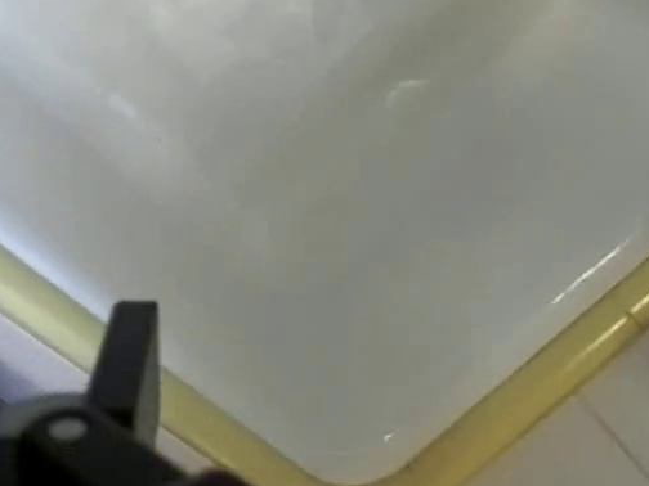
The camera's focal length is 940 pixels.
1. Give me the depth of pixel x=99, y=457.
I'd say 0.108 meters.
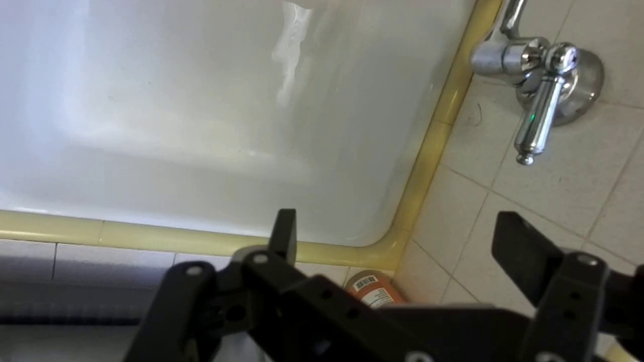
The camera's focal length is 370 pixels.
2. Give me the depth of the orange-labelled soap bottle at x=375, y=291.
I'd say 0.473 meters.
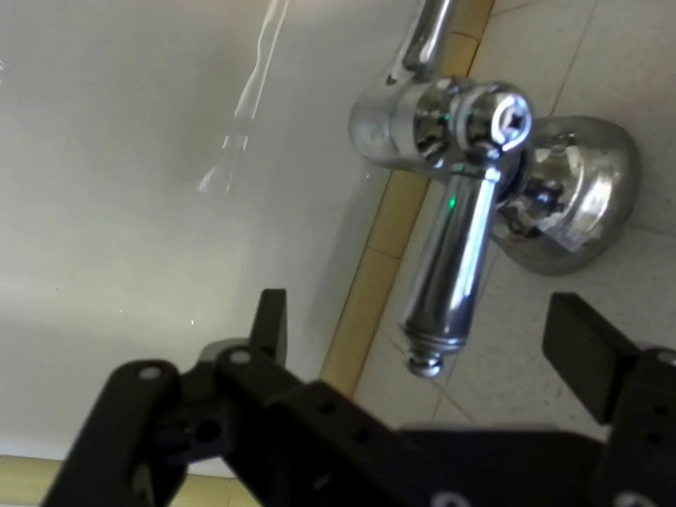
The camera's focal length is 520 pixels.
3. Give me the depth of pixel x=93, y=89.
I'd say 0.425 meters.
